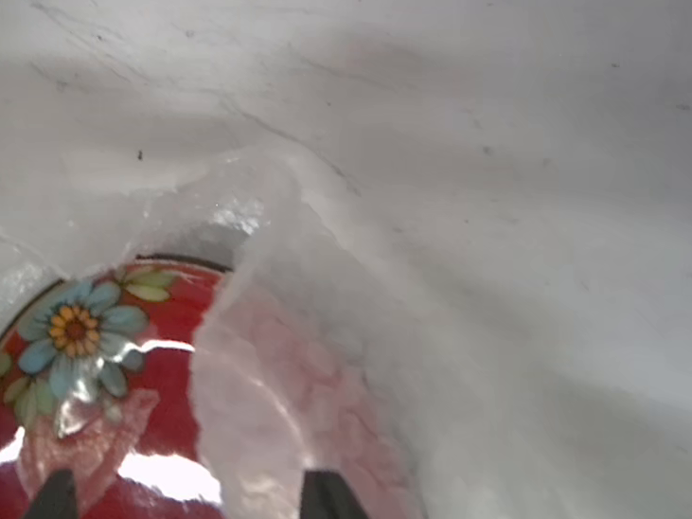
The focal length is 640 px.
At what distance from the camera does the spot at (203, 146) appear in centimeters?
20.9 centimeters.
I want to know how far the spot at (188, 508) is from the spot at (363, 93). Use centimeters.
14.2 centimeters.
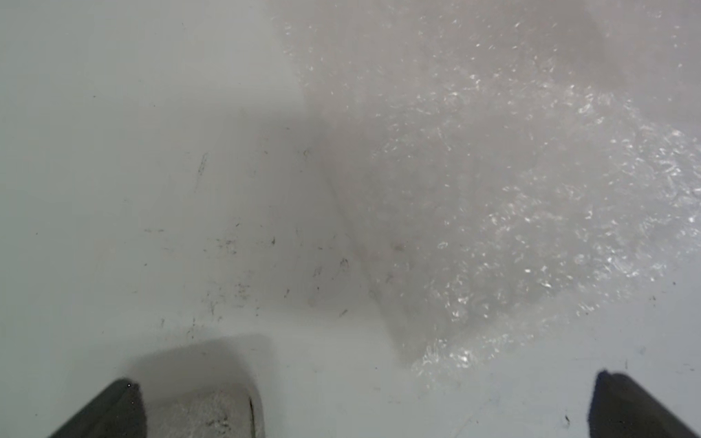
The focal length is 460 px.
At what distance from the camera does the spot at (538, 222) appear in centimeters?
22.3 centimeters.
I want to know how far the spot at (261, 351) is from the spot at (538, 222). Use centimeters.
14.2 centimeters.
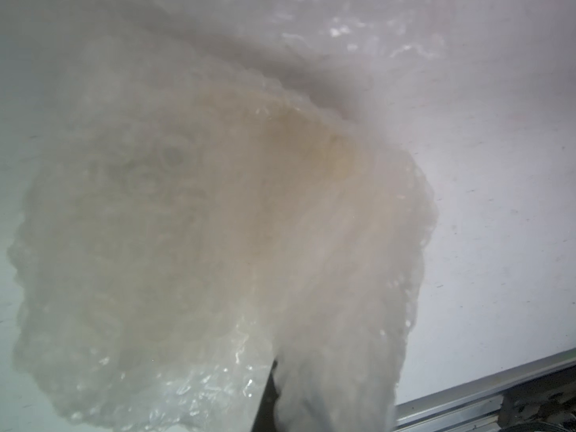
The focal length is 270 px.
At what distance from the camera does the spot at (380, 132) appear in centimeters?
12.3 centimeters.
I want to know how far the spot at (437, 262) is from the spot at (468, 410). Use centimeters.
18.2 centimeters.
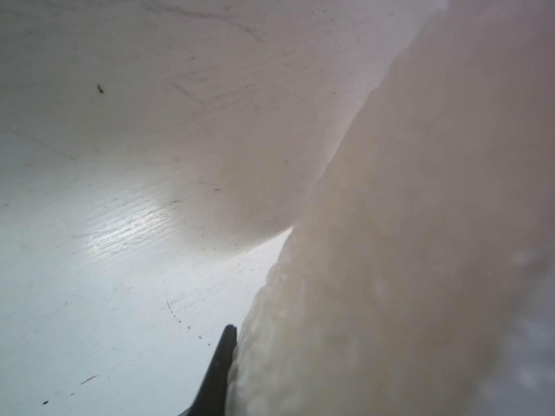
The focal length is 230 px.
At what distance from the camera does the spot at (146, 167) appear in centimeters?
10.9 centimeters.
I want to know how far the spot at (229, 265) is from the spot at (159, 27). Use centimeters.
13.5 centimeters.
